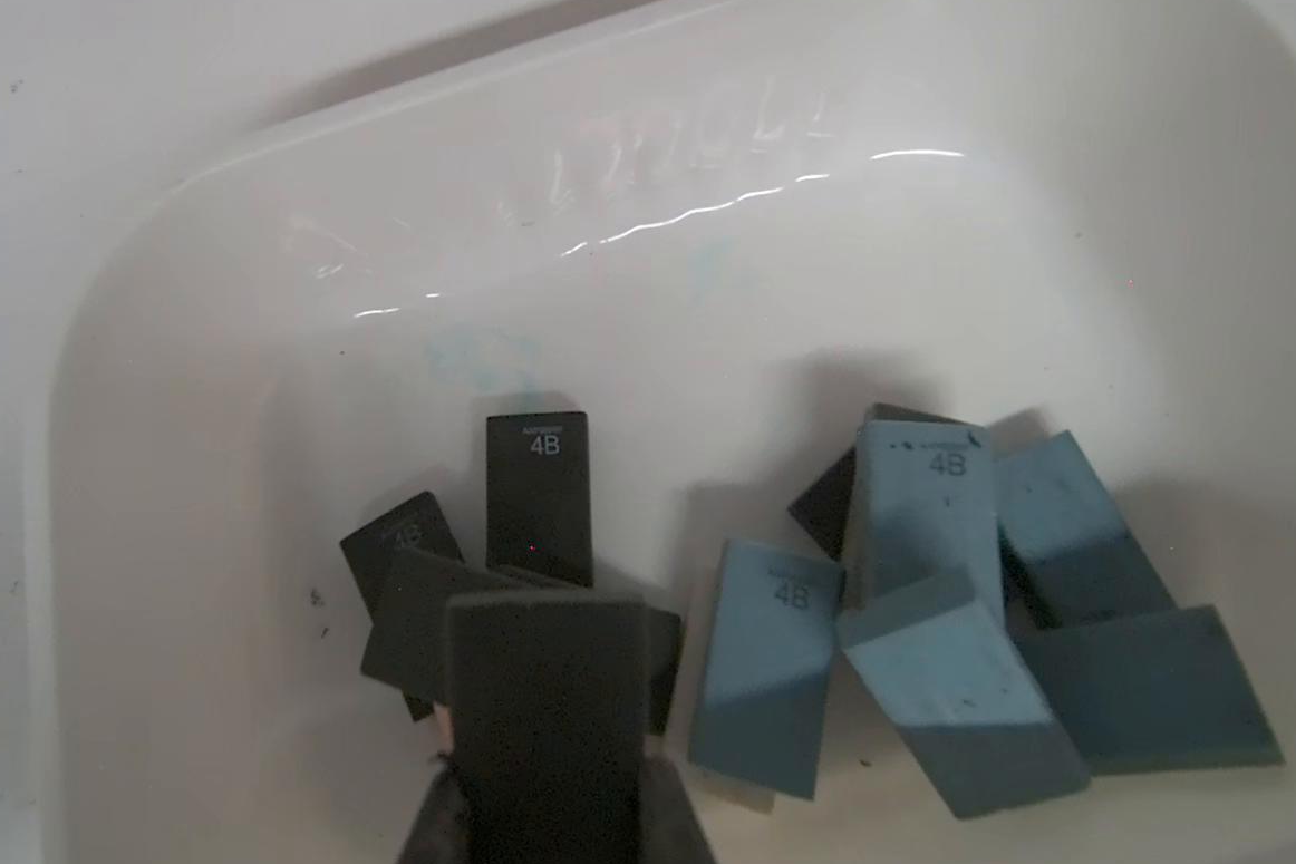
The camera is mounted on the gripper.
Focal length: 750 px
If the blue eraser @ (779, 593) were picked up and set down at the black eraser @ (533, 445), it would have traveled across the image to the left.
For the blue eraser @ (779, 593) versus the black eraser @ (533, 445) in the camera frame, the vertical direction is down.
